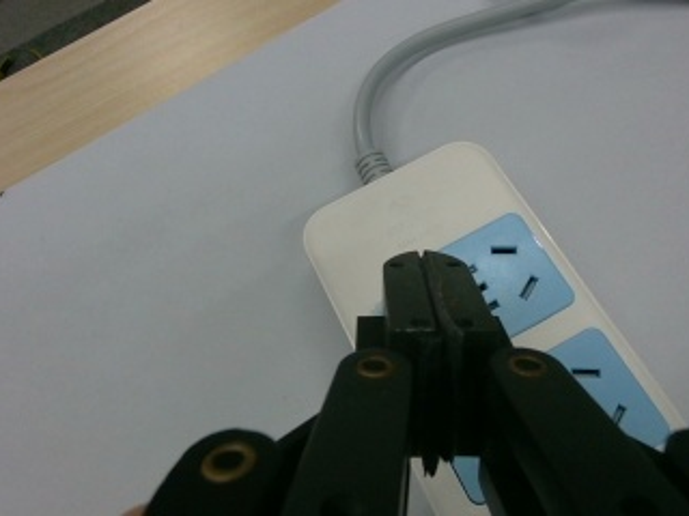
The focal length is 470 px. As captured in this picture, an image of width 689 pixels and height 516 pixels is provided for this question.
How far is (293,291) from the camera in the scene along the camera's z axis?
18.2cm

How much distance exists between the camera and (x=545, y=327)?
131mm

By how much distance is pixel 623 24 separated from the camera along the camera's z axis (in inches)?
7.82

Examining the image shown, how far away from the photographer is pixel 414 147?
0.195 m

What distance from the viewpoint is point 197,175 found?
210 millimetres

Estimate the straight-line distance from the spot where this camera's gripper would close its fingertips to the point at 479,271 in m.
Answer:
0.036

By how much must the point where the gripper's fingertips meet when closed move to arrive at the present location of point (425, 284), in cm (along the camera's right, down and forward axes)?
(-0.2, -0.2, -1.6)

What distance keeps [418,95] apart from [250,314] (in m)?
0.118

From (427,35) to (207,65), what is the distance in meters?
0.126

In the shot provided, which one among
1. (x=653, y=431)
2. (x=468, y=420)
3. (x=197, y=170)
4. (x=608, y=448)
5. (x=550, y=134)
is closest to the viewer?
(x=608, y=448)

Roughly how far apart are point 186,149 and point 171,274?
2.34 inches

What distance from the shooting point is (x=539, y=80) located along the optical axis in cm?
19.6

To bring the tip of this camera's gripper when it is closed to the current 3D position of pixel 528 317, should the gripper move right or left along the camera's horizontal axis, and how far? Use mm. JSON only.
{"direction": "right", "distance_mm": 35}

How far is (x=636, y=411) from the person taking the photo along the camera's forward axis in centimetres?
11.9

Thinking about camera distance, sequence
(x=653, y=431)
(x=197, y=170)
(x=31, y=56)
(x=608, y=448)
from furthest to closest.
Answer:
1. (x=31, y=56)
2. (x=197, y=170)
3. (x=653, y=431)
4. (x=608, y=448)

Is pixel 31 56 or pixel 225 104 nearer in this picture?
pixel 225 104

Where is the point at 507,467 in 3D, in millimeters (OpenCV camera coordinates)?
(24, 31, 66)

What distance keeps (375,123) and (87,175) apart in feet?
0.438

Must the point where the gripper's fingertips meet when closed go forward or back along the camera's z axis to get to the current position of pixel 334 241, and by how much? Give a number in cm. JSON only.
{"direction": "forward", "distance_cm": 4.2}

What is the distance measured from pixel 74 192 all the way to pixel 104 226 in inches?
1.03

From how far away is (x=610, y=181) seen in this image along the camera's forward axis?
0.174 m

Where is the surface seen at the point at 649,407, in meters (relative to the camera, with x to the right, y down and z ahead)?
(0.082, 0.040, 0.119)

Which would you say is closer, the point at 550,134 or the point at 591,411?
the point at 591,411

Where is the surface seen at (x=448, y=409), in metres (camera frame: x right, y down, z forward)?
(0.018, 0.026, 0.079)

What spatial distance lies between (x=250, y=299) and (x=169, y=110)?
10.6 cm

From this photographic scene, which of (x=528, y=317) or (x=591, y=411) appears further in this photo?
(x=528, y=317)

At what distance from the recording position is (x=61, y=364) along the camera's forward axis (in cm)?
19.0
